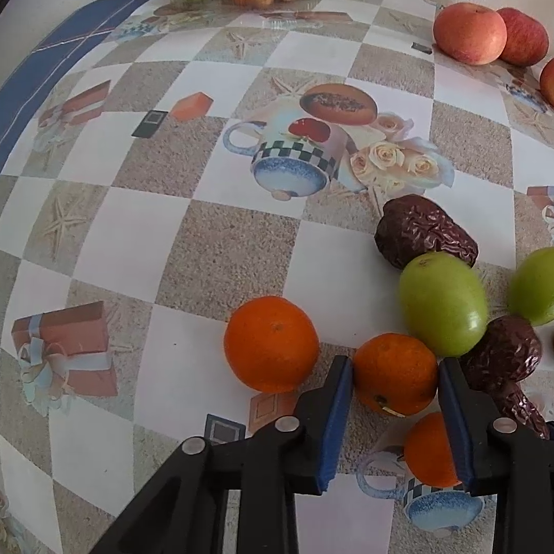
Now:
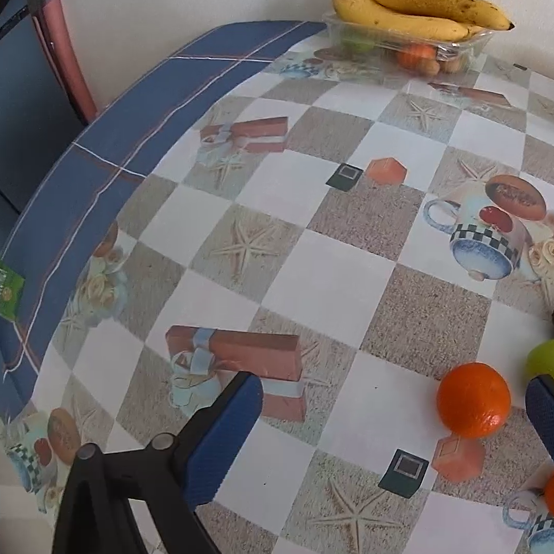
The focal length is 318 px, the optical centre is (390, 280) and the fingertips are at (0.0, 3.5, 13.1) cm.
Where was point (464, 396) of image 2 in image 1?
[245, 340]
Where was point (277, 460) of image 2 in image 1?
[105, 442]
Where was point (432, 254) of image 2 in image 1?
[231, 182]
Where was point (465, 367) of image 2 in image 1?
[250, 304]
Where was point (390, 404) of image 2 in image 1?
[191, 361]
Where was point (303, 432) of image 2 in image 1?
[118, 407]
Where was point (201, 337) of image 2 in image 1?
[33, 326]
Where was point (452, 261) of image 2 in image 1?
[253, 185]
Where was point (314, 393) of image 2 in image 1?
[120, 361]
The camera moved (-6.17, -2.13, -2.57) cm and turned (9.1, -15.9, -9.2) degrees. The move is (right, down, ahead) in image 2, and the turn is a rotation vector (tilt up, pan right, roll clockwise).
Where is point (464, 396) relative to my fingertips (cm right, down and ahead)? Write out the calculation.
Match in image 1: (245, 340)
Lens distortion: too large to triangulate
Depth ≈ 13.9 cm
Right of the camera ≈ 3.4 cm
Down from the camera ≈ 5.4 cm
Offset = (right, down, depth) - fingertips = (3.4, 5.4, 13.9) - (0.0, 3.5, 13.1) = (3.4, 1.9, 0.8) cm
Is that point where the fingertips would close? no
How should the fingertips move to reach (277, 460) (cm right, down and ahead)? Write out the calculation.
Match in image 1: (105, 442)
Lens distortion: too large to triangulate
Depth ≈ 14.2 cm
Right of the camera ≈ -6.1 cm
Down from the camera ≈ 9.6 cm
Offset = (right, down, depth) - fingertips = (-6.1, 9.6, 14.2) - (0.0, 3.5, 13.1) = (-6.1, 6.1, 1.1) cm
Is that point where the fingertips would close? no
